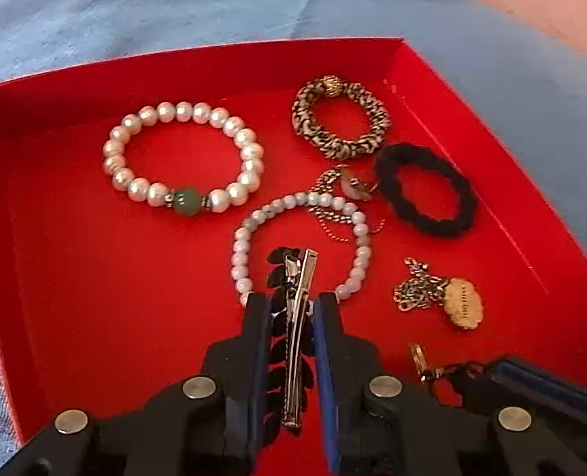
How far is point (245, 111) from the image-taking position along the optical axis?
20.6 centimetres

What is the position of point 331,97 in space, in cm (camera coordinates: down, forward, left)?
(-8.0, 22.9, -2.2)

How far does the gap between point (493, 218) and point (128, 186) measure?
0.610 feet

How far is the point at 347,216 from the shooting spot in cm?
18.6

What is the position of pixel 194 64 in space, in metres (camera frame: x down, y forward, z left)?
(-0.082, 0.184, 0.048)

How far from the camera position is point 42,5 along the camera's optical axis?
21.0 centimetres

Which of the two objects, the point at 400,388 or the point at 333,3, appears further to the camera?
the point at 333,3

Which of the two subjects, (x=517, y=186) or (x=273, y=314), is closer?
(x=273, y=314)

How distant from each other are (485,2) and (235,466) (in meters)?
0.601

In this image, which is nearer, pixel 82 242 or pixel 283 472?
pixel 283 472

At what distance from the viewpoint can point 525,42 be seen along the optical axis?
0.392 metres

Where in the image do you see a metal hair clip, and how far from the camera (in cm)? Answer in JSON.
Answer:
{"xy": [296, 340], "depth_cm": 11.2}

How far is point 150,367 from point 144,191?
0.070m

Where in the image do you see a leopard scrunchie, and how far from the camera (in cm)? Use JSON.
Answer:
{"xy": [340, 118], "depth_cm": 22.1}

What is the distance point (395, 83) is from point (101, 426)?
245 mm

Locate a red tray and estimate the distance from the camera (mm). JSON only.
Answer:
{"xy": [186, 63], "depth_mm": 182}

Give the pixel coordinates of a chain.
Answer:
[460, 300]

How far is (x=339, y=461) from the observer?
6.9 centimetres

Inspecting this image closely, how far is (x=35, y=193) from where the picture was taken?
0.152m

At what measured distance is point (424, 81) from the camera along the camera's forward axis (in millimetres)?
228

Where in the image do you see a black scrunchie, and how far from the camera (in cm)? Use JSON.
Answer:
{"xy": [426, 190], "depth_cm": 21.0}

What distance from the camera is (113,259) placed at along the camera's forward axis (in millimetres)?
149
